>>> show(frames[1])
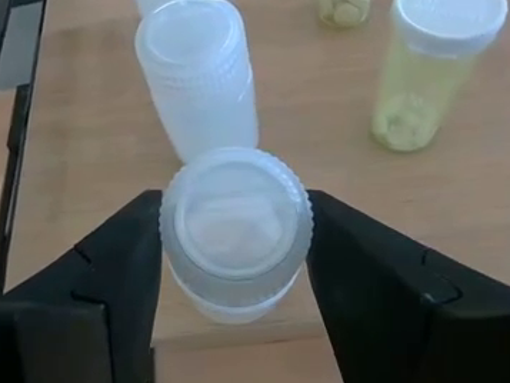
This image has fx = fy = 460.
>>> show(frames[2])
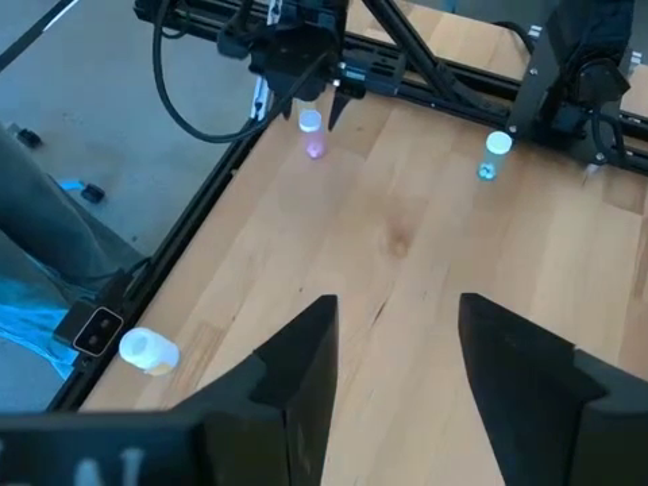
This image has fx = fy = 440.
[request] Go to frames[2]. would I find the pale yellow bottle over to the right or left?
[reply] left
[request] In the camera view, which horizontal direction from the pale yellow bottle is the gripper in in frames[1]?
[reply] left
